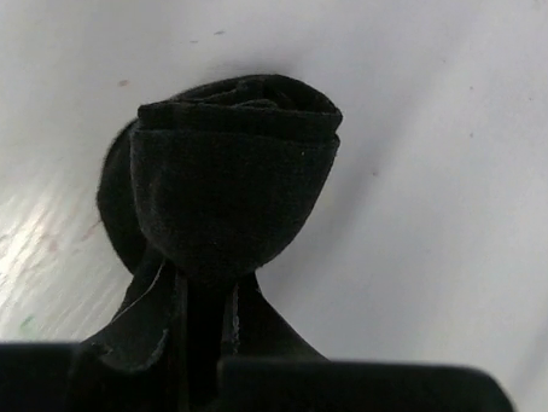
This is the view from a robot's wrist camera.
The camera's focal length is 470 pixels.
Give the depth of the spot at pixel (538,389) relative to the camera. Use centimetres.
21.8
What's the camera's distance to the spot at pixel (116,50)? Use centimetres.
16.2
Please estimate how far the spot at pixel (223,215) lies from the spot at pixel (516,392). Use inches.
6.9
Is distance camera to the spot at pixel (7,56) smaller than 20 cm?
Yes.
